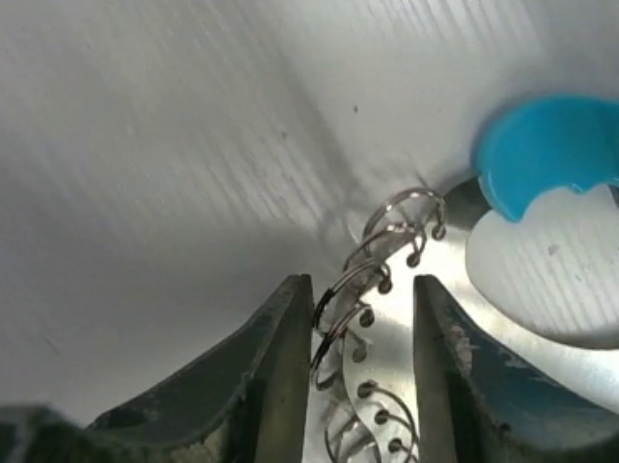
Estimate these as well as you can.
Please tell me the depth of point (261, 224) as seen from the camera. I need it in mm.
Point (261, 224) sits about 145 millimeters away.
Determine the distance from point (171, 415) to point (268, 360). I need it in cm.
approx 2.2 centimeters
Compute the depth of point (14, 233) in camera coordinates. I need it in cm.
Somewhere near 12.4 centimeters.
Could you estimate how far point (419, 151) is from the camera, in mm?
Roughly 159 millimeters from the viewpoint.
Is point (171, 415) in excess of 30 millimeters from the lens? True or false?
true
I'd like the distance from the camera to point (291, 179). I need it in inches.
Looks like 5.7 inches.
